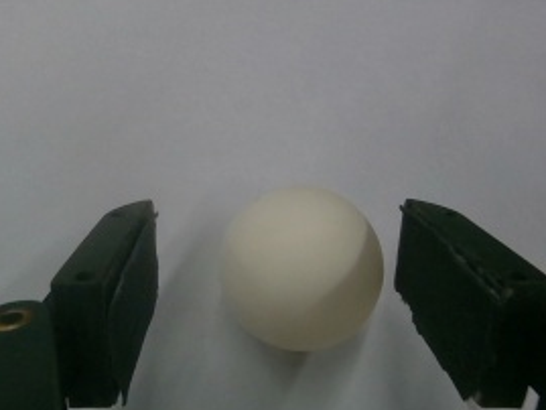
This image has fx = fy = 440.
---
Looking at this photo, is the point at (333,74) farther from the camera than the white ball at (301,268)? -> Yes.
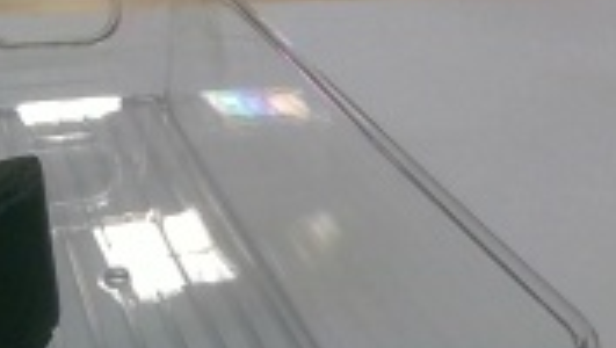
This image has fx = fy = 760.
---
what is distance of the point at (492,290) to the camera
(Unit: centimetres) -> 14.6 centimeters.
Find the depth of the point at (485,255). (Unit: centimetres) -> 14.7 centimeters.
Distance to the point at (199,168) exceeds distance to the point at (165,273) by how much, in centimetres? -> 5.4 centimeters.
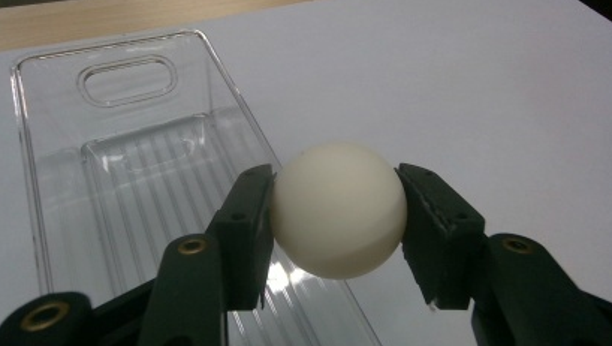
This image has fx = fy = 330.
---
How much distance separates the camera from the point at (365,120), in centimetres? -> 28.3 centimeters.
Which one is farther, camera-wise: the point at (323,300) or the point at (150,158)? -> The point at (150,158).
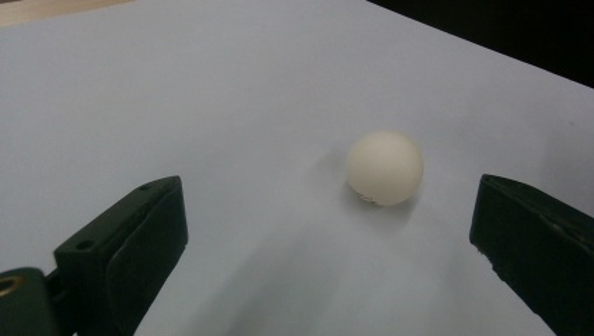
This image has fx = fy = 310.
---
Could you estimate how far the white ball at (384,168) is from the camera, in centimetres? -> 14.6 centimeters.
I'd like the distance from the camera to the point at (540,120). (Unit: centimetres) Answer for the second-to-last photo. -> 32.1 centimeters.
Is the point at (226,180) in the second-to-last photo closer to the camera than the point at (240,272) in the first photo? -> No.
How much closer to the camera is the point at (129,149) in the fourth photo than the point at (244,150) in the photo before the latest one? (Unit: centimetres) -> 7.1 centimeters.
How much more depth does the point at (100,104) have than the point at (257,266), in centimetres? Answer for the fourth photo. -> 5.7 centimeters.
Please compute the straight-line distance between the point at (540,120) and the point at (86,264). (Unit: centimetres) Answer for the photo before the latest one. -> 40.0 centimeters.
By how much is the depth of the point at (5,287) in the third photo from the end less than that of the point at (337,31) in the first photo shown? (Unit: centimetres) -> 13.8 centimeters.
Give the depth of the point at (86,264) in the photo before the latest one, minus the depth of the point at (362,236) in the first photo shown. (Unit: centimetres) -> 9.8 centimeters.
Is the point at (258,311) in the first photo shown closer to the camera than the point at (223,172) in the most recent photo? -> Yes.
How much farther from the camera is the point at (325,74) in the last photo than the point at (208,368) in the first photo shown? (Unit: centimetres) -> 14.2 centimeters.
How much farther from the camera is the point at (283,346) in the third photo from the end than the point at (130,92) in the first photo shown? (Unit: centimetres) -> 5.7 centimeters.
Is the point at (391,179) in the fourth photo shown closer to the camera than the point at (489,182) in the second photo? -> Yes.
